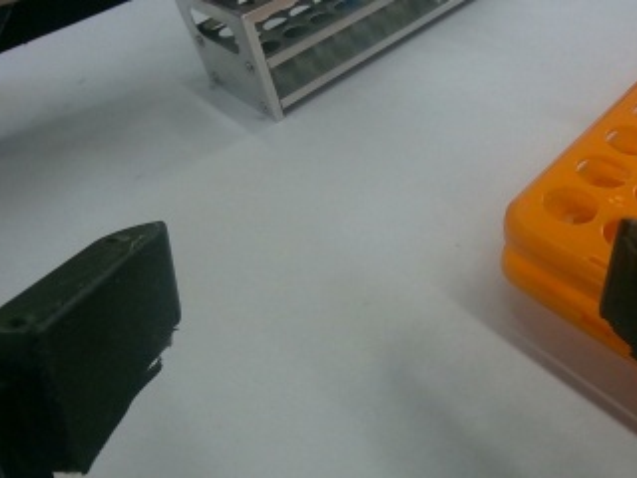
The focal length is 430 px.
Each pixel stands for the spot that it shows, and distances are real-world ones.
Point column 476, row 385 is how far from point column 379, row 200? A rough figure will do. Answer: 0.11 m.
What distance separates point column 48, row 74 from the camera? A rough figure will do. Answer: 0.43 m.
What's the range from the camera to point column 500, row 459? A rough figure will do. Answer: 0.14 m.
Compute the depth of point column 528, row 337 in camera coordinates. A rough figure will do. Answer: 0.17 m.
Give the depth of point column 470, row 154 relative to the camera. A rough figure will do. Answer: 0.24 m.
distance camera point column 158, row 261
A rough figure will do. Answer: 0.08 m.
